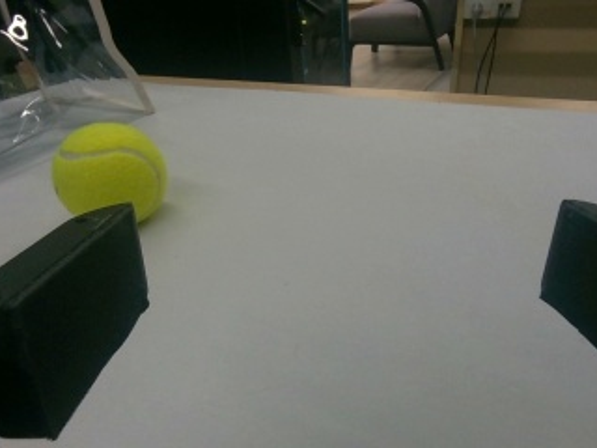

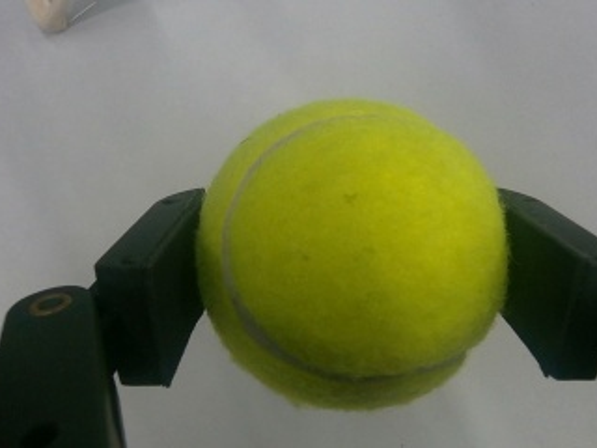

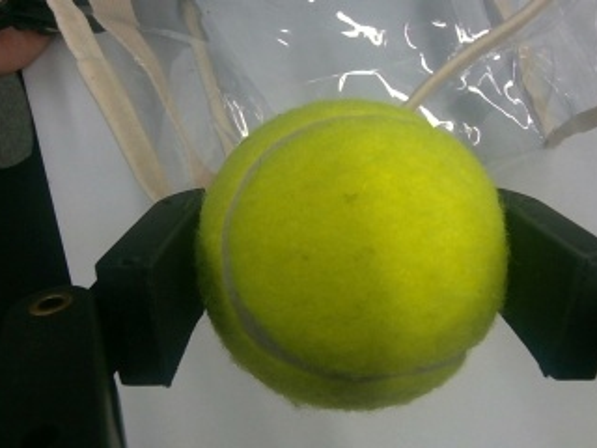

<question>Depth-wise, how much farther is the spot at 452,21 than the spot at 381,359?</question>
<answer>~253 mm</answer>
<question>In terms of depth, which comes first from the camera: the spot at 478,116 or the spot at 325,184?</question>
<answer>The spot at 325,184</answer>
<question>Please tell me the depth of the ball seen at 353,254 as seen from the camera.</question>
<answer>~73 mm</answer>
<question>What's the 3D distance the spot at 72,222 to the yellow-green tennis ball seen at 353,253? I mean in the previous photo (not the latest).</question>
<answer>~161 mm</answer>
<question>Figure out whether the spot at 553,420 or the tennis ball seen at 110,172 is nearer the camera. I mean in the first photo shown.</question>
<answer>The spot at 553,420</answer>
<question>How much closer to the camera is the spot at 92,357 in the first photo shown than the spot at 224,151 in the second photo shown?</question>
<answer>112 mm</answer>
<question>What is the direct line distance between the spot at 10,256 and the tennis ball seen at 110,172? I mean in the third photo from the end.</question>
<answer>~90 mm</answer>
